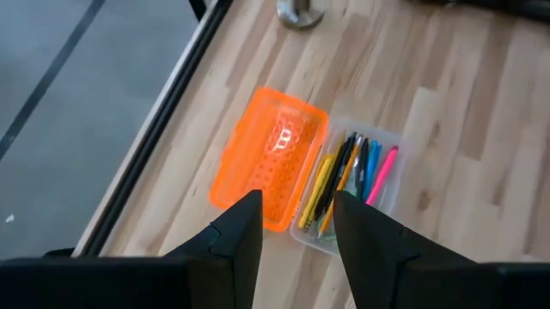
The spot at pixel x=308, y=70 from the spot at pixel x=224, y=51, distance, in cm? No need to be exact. 17 cm
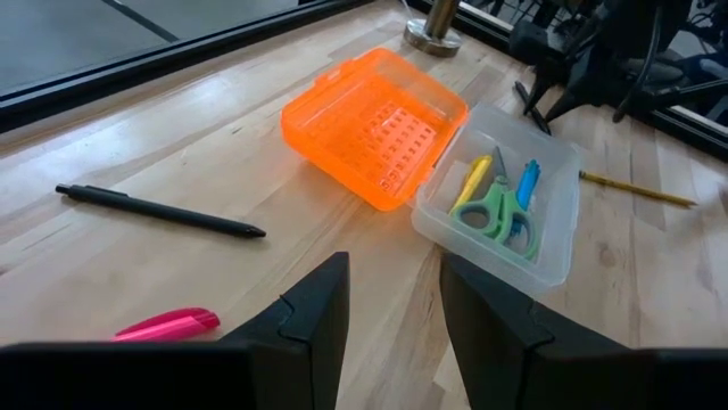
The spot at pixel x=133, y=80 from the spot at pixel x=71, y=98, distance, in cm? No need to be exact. 6 cm
